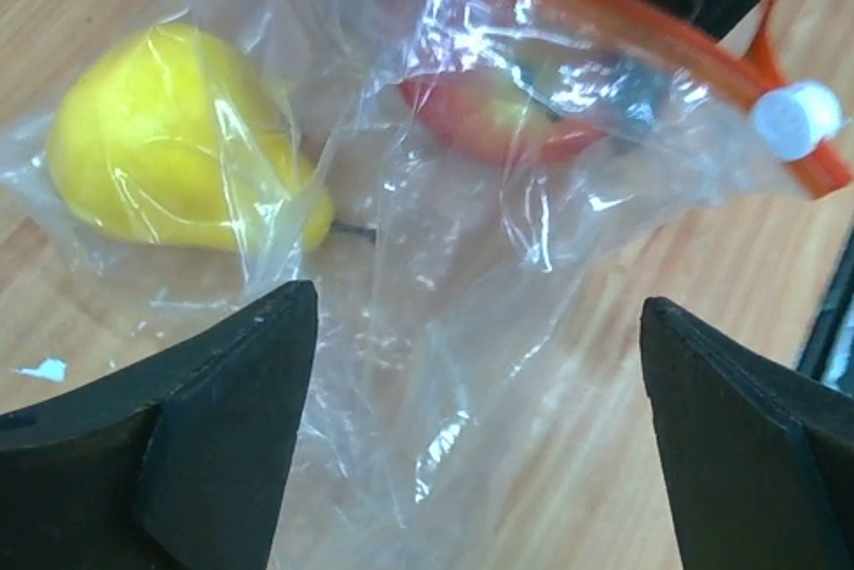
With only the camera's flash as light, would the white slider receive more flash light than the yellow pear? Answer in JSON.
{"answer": "yes"}

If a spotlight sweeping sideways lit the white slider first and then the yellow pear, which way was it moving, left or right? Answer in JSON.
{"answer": "left"}

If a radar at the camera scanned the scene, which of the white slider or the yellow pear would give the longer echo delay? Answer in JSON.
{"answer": "the yellow pear"}

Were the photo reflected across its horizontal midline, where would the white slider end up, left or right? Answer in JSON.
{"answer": "right"}

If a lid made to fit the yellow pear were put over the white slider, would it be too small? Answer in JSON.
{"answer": "no"}

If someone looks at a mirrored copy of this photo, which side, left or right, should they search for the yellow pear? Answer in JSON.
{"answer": "right"}

